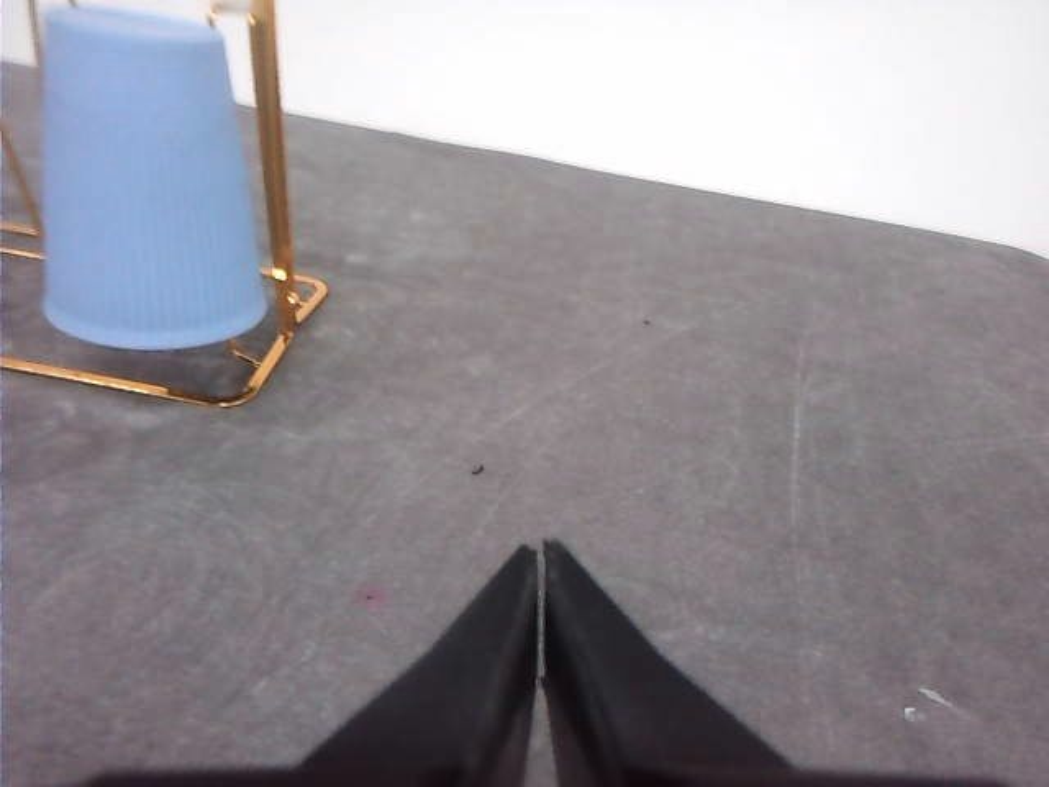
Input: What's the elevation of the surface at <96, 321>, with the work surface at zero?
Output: 0.052 metres
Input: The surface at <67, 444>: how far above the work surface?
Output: 0.000 metres
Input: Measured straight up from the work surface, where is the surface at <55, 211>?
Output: 0.088 metres
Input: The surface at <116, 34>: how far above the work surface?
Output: 0.148 metres
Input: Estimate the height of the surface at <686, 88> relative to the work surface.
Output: 0.083 metres
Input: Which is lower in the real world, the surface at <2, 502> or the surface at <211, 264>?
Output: the surface at <2, 502>
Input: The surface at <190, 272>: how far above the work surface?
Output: 0.070 metres
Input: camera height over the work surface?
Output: 0.205 metres
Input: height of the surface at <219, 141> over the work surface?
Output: 0.113 metres
